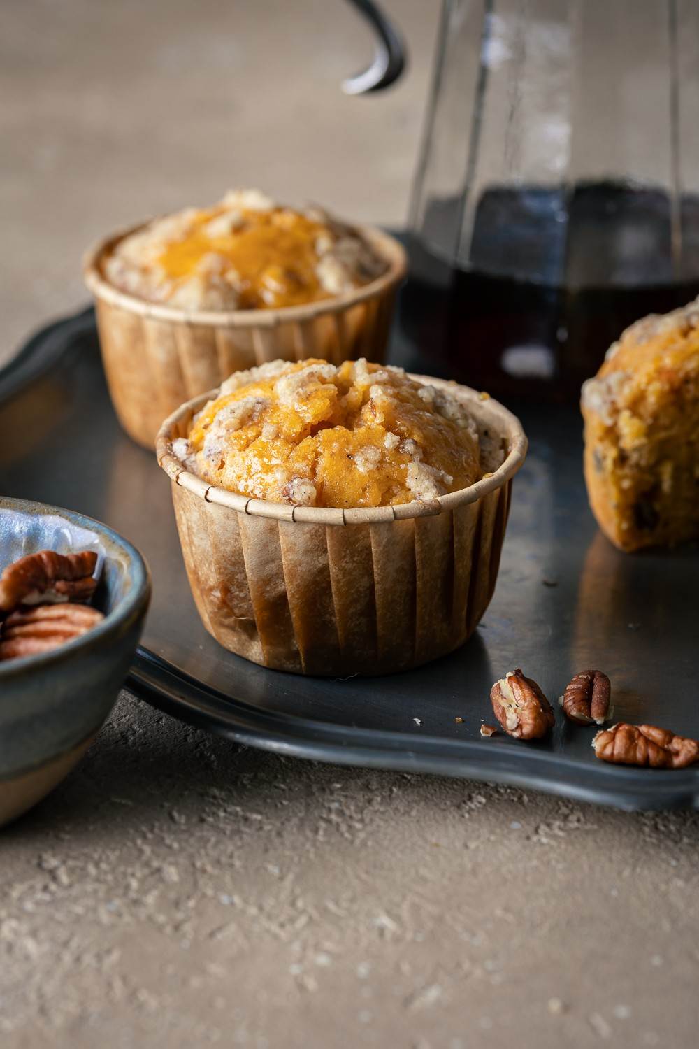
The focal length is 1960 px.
Which is closer to where the photo was taken from, the spot at pixel <546, 147> or the paper baking cup at <343, 564>?
A: the spot at pixel <546, 147> B: the paper baking cup at <343, 564>
B: the paper baking cup at <343, 564>
Quick one: depth of the pecan half at <521, 706>?
A: 1.41m B: 0.38m C: 0.73m
B: 0.38m
What's farther from the viewpoint: the spot at pixel <642, 170> or the spot at pixel <389, 710>?
A: the spot at pixel <642, 170> B: the spot at pixel <389, 710>
A: the spot at pixel <642, 170>
How far from the camera would you say the spot at pixel <569, 717> is?
A: 0.38m B: 1.24m C: 2.23m D: 0.69m
A: 0.38m
